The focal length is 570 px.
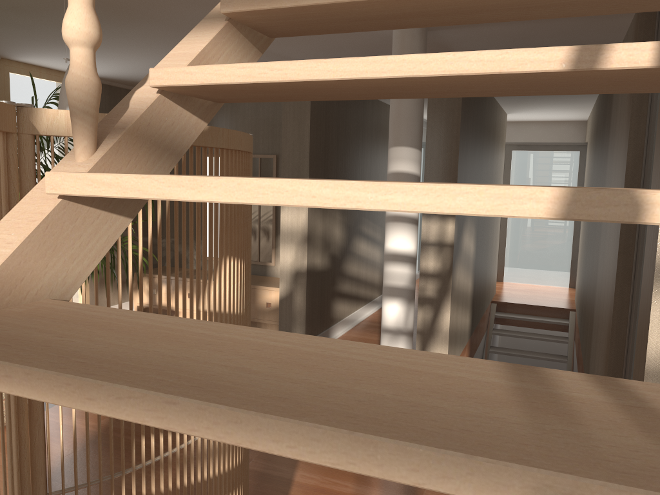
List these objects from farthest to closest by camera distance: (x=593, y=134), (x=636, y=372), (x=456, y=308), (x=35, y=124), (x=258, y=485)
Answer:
(x=593, y=134) > (x=456, y=308) > (x=258, y=485) > (x=636, y=372) > (x=35, y=124)

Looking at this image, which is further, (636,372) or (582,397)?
(636,372)

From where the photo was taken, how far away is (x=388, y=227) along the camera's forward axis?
11.3 ft

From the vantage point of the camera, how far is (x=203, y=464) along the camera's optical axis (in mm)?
1487

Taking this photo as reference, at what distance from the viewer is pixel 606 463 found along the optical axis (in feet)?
1.18

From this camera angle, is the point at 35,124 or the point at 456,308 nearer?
the point at 35,124

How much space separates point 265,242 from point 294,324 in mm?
1462

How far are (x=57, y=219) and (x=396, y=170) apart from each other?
2733 mm

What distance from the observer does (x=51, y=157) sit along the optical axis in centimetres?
110

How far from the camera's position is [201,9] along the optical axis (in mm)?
3075

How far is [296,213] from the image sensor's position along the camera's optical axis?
474cm

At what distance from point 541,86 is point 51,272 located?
2.40 feet

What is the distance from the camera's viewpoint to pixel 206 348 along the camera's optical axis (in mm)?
572

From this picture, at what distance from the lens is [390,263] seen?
345 centimetres

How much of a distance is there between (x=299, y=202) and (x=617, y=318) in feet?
9.06

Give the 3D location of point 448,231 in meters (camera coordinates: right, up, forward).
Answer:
(0.89, 0.12, 4.29)

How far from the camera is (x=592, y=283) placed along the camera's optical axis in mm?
4566

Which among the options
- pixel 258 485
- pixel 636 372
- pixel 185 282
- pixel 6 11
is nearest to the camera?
pixel 185 282

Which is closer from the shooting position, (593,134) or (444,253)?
(444,253)

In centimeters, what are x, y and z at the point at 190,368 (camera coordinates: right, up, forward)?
(-12, -11, 51)

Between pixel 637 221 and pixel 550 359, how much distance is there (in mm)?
6583

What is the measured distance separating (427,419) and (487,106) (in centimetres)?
555

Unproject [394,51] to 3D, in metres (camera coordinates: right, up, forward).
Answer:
(0.38, 1.14, 3.32)
